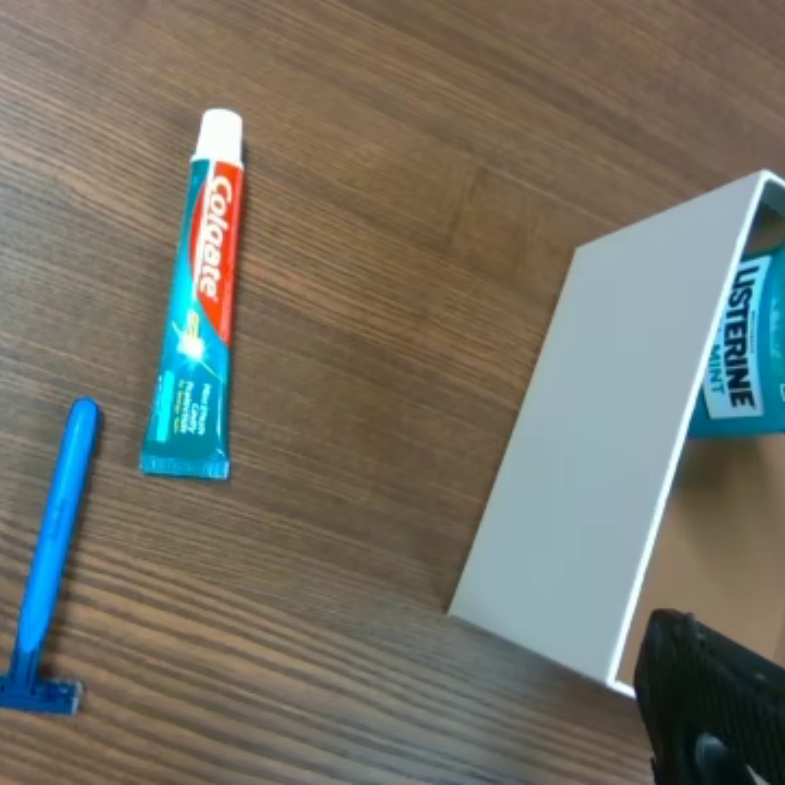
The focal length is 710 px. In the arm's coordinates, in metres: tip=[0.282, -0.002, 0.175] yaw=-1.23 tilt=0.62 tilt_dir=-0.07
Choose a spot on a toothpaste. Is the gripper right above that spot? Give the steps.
Toothpaste: at (186, 432)
Spot straight below the gripper: (164, 531)
Offset right in the picture ≈ 0.006 m
Offset up in the picture ≈ 0.038 m
Picture right, in the arm's axes = (cos(yaw), sin(yaw)) = (cos(-1.23), sin(-1.23)) = (0.334, -0.942)
Picture up, in the arm's axes = (-sin(yaw), cos(yaw)) = (0.942, 0.334)
Move = offset right × picture right + offset up × picture up = 0.006 × (0.334, -0.942) + 0.038 × (0.942, 0.334) = (0.038, 0.007) m
Goal = tip + move = (0.282, -0.002) + (0.038, 0.007) = (0.320, 0.005) m
Distance to move = √(0.038² + 0.007²) = 0.039 m
Lined up (within 0.02 m)? 0.039 ≥ 0.02, so no
